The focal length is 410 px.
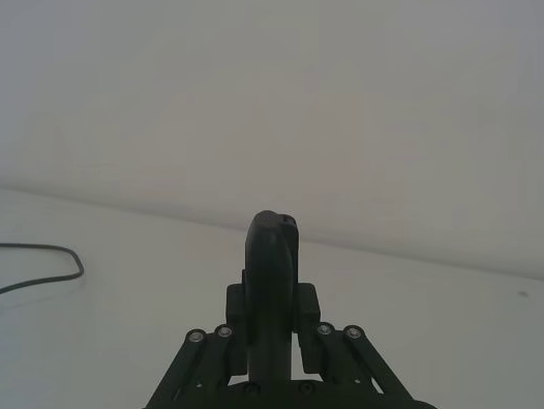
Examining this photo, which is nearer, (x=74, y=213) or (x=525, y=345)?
(x=525, y=345)

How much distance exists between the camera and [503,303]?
0.43 meters

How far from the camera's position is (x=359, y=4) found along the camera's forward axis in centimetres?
42.7

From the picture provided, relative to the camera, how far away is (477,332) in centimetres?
38.9

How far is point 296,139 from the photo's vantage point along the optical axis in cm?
50.5

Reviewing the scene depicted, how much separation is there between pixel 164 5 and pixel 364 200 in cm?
33.7

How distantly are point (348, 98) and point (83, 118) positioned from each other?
0.37 metres

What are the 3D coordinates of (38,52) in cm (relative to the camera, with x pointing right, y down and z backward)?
(-32.2, -21.0, -54.5)

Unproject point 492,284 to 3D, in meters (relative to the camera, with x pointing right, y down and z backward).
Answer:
(0.247, 0.089, -0.461)

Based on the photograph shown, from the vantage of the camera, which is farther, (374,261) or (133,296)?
(374,261)

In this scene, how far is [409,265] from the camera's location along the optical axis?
484mm

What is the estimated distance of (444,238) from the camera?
0.51 meters

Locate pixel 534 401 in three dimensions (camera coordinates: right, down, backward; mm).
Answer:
(204, 153, -320)

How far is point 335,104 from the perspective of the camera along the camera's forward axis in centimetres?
47.6

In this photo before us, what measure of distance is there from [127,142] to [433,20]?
410 mm

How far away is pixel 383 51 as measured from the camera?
0.44 meters

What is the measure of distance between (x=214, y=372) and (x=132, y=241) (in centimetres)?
41.3

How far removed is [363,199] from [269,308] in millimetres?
384

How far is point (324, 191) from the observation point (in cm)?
52.5

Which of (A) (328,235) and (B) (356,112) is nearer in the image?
(B) (356,112)

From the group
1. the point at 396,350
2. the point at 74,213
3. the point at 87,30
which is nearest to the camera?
the point at 396,350

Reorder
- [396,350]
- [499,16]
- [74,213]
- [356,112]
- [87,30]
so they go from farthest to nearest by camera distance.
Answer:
[74,213] > [87,30] > [356,112] > [499,16] > [396,350]

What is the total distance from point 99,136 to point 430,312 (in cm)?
48.6
